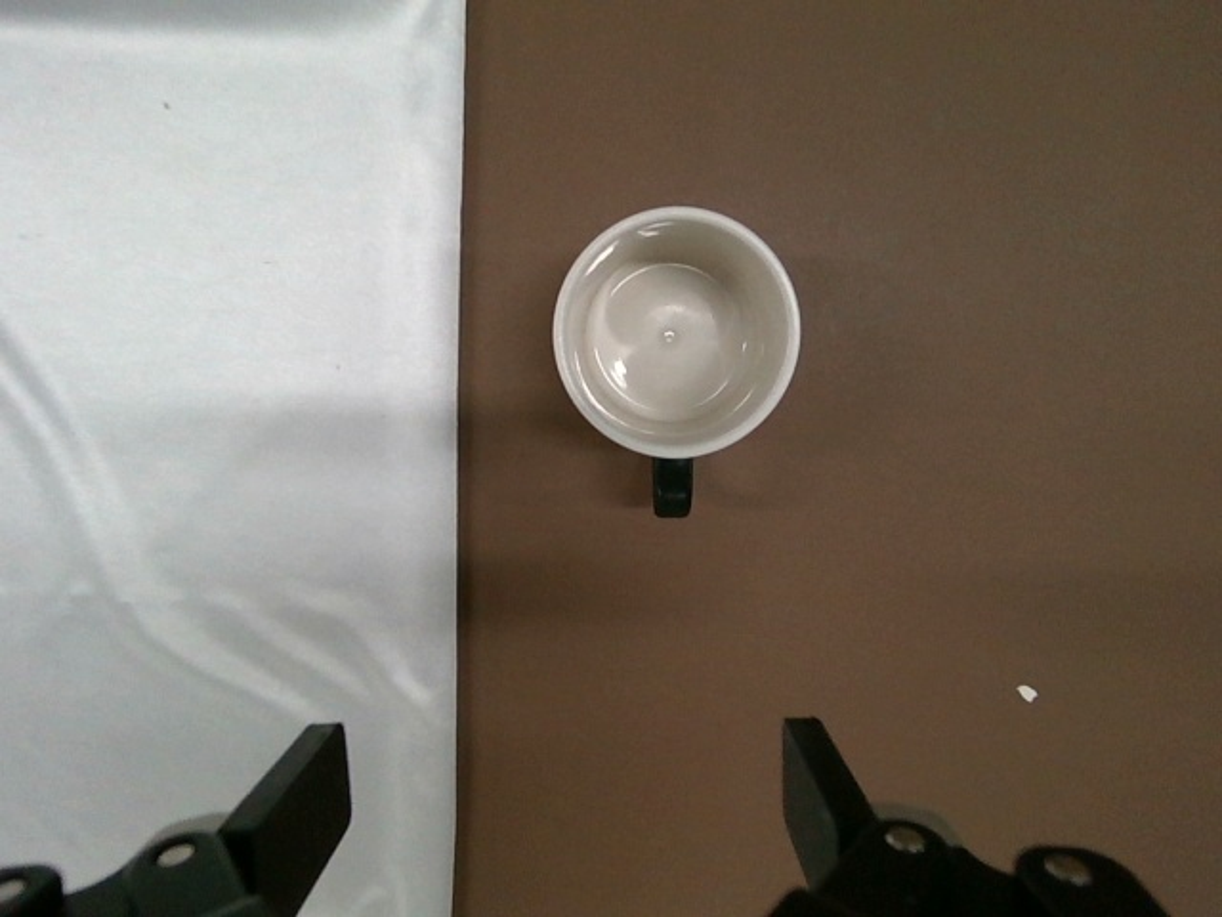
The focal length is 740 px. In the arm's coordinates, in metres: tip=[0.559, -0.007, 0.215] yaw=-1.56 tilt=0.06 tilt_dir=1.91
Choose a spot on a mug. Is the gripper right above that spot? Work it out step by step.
Mug: pixel (676, 331)
Going straight down, the gripper lands at: (615, 520)
Gap right in the image ~ 0.031 m
Gap up in the image ~ 0.095 m
Image right, in the arm's axes = (cos(yaw), sin(yaw)) = (cos(-1.56), sin(-1.56)) = (0.011, -1.000)
Image up, in the arm's axes = (-sin(yaw), cos(yaw)) = (1.000, 0.011)
Move = gap right * image right + gap up * image up = 0.031 * (0.011, -1.000) + 0.095 * (1.000, 0.011) = (0.095, -0.030) m
Goal = tip + move = (0.559, -0.007) + (0.095, -0.030) = (0.654, -0.037) m
Distance to move = sqrt(0.095**2 + (-0.030)**2) = 0.100 m
Lined up (within 0.02 m)? 0.100 >= 0.02, so no
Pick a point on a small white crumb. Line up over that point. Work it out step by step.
Small white crumb: pixel (1028, 692)
Going straight down, the gripper lands at: (615, 520)
Gap right in the image ~ 0.215 m
Gap up in the image ~ -0.092 m
Image right, in the arm's axes = (cos(yaw), sin(yaw)) = (cos(-1.56), sin(-1.56)) = (0.011, -1.000)
Image up, in the arm's axes = (-sin(yaw), cos(yaw)) = (1.000, 0.011)
Move = gap right * image right + gap up * image up = 0.215 * (0.011, -1.000) + (-0.092) * (1.000, 0.011) = (-0.090, -0.216) m
Goal = tip + move = (0.559, -0.007) + (-0.090, -0.216) = (0.469, -0.223) m
Distance to move = sqrt((-0.090)**2 + (-0.216)**2) = 0.234 m
Already lined up (within 0.02 m)? 0.234 >= 0.02, so no
